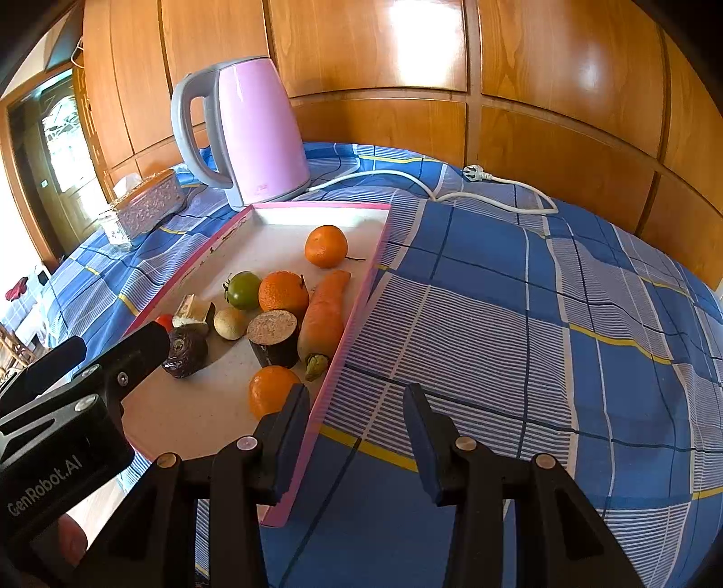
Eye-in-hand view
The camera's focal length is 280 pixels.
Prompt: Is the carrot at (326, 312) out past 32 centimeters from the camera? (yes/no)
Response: no

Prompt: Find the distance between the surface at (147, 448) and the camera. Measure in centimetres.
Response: 14.0 centimeters

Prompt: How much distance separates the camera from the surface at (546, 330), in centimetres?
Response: 19.8 centimeters

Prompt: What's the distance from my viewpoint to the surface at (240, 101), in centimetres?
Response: 26.3 centimeters

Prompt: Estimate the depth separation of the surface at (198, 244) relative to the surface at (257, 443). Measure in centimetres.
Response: 26.0 centimeters

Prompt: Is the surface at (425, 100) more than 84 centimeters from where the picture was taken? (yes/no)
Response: no

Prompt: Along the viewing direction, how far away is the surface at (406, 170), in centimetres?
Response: 43.6 centimeters

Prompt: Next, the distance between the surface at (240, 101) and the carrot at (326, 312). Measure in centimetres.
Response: 32.3 centimeters

